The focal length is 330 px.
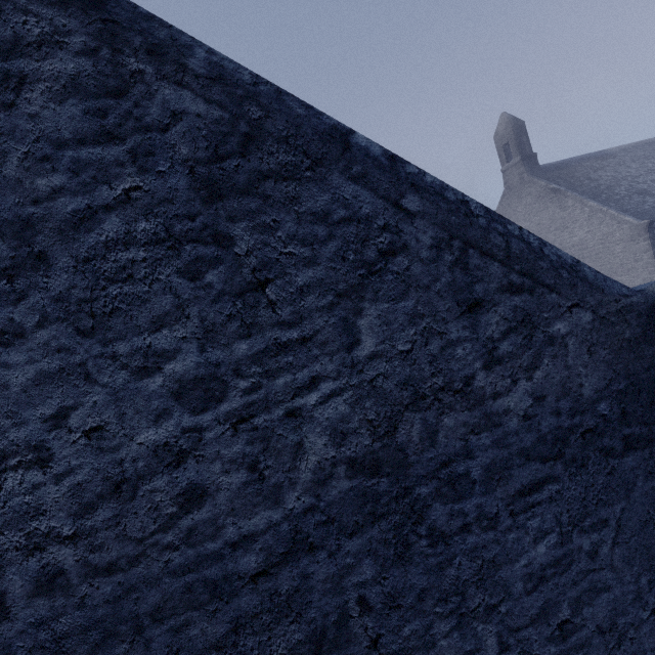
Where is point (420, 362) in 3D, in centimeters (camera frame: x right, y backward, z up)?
(48, -168, -18)

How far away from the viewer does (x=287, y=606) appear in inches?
62.0

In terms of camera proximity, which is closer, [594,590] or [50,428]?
[50,428]

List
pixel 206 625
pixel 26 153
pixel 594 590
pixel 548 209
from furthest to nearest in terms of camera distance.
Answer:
pixel 548 209, pixel 594 590, pixel 206 625, pixel 26 153

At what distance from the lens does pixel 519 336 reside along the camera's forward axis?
178 centimetres

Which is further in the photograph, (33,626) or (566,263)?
(566,263)

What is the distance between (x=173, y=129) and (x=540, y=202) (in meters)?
25.9

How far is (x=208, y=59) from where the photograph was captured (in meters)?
1.58

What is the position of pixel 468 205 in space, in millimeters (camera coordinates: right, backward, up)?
(781, -1817, 679)

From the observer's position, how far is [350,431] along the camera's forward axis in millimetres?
1624

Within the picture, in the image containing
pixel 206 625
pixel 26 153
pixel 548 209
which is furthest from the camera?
pixel 548 209

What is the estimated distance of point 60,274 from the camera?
141 centimetres

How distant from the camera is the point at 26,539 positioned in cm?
138

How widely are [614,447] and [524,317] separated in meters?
0.96

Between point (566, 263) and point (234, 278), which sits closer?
point (234, 278)

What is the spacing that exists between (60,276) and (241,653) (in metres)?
1.90

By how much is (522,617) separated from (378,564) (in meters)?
0.91

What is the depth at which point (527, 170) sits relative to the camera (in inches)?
865

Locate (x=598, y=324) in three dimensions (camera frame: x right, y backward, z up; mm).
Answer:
(1547, -1871, 15)

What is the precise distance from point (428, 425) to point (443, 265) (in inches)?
32.8

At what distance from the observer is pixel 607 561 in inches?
74.3

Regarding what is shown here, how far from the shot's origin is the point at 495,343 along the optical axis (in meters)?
1.76

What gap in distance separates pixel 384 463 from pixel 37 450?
5.07ft
